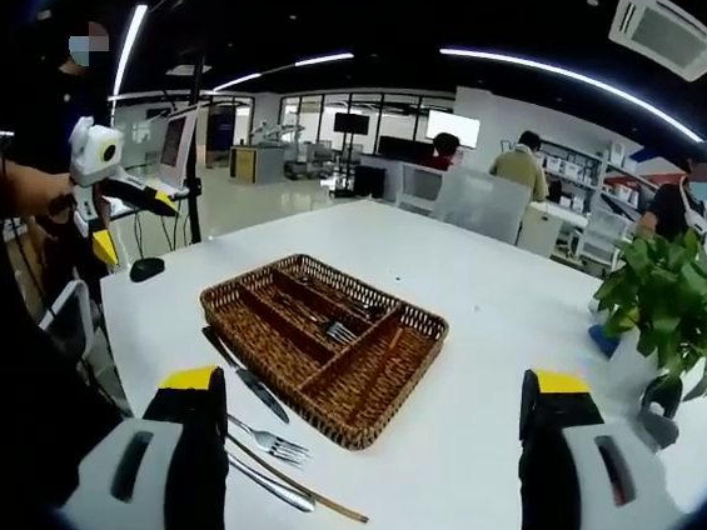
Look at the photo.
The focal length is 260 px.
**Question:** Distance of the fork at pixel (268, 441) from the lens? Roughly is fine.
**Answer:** Approx. 25 cm

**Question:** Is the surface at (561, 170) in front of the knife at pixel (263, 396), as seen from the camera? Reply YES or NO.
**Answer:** NO

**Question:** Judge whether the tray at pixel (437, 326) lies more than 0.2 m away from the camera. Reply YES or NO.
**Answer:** YES

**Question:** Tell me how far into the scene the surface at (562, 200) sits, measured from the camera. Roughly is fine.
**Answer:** Approx. 373 cm

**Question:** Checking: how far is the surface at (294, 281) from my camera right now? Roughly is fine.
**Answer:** Approx. 48 cm

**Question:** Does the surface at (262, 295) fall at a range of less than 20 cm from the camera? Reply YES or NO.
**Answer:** NO

